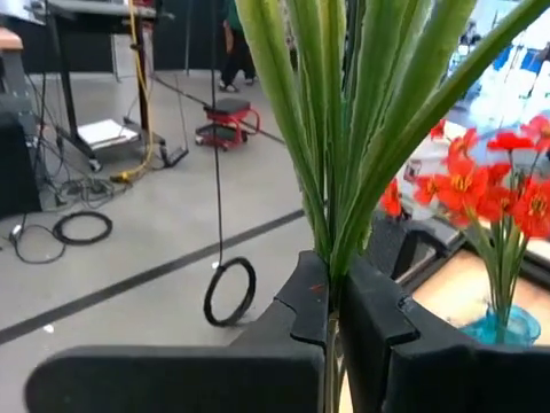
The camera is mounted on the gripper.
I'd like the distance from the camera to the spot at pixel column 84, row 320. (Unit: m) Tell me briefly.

About 1.54 m.

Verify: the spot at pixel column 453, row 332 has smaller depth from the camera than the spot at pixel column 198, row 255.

Yes

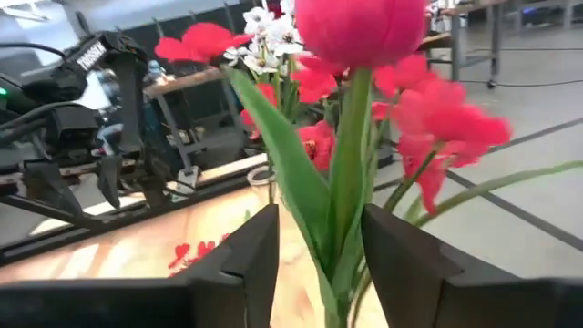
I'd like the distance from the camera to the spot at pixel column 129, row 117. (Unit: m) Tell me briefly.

About 0.62 m.

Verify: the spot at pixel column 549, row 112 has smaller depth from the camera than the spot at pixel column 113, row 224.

No

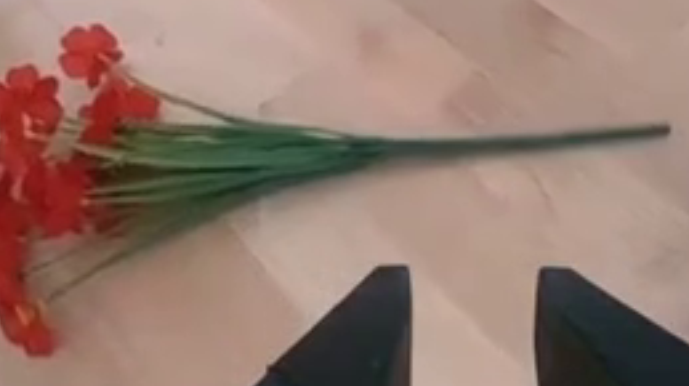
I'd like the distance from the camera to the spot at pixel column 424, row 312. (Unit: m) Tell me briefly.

About 0.34 m.

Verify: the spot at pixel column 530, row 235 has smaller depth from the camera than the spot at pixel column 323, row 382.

No

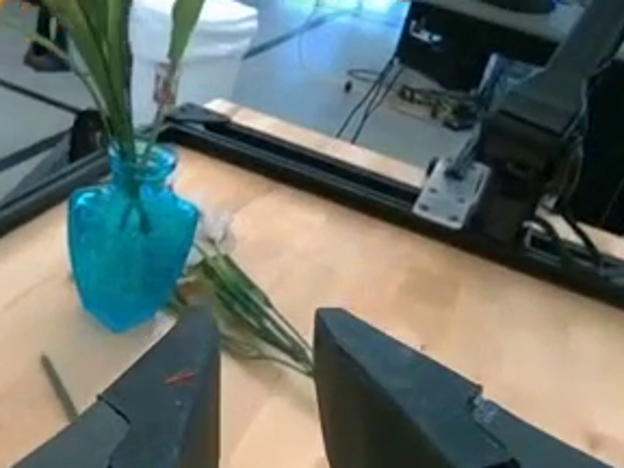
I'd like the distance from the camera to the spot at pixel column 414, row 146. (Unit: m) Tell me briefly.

About 3.37 m.

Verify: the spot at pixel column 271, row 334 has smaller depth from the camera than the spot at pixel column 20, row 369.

No

